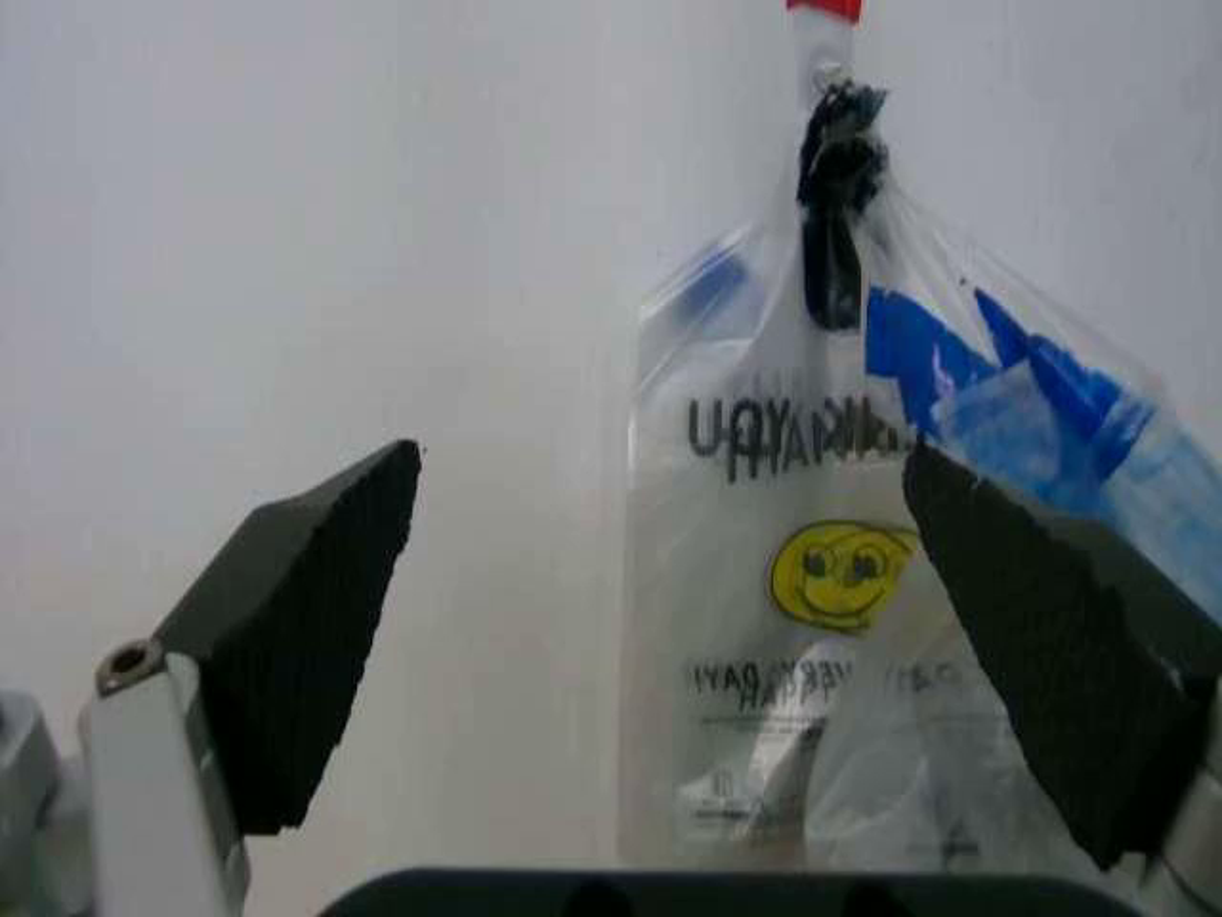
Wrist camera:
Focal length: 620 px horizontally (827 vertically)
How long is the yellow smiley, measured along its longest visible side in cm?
8.6
